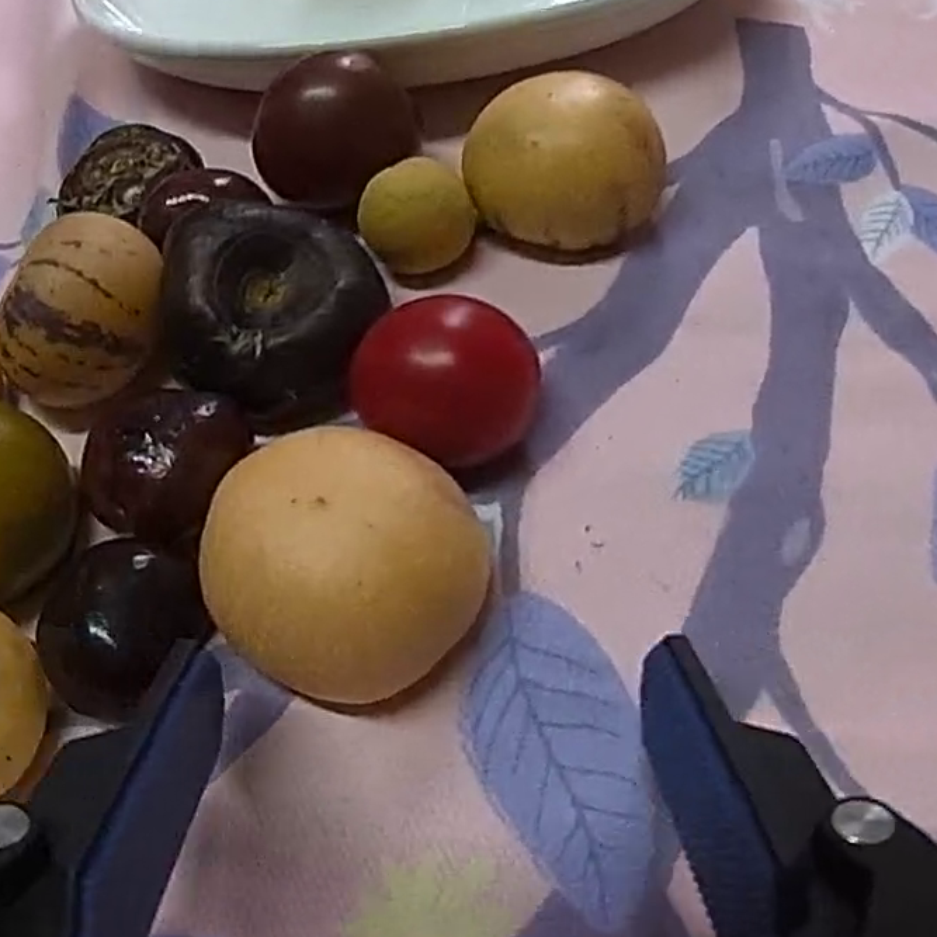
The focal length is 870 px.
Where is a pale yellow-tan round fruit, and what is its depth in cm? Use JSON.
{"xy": [347, 561], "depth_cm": 11.9}
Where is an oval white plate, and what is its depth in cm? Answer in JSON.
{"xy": [200, 3], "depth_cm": 28.8}
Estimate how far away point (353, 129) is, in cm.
18.6
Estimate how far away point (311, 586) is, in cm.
11.9
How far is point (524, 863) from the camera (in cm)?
11.5
